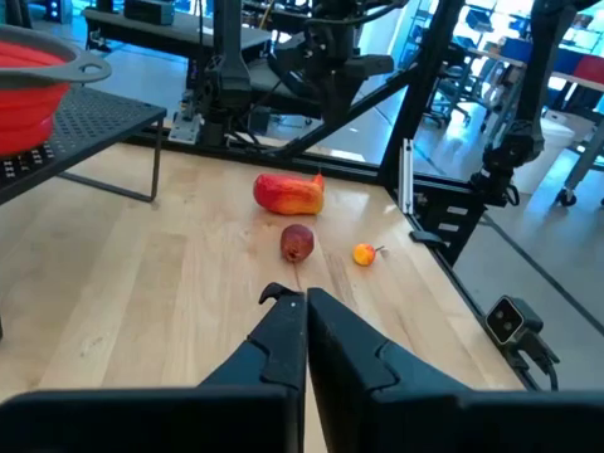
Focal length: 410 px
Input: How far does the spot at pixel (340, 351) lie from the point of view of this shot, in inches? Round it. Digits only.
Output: 3
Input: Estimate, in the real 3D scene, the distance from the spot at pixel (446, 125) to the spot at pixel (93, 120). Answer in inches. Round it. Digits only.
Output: 184
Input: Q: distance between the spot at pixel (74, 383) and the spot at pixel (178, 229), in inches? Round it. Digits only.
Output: 10
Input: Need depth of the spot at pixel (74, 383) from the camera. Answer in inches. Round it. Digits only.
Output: 12
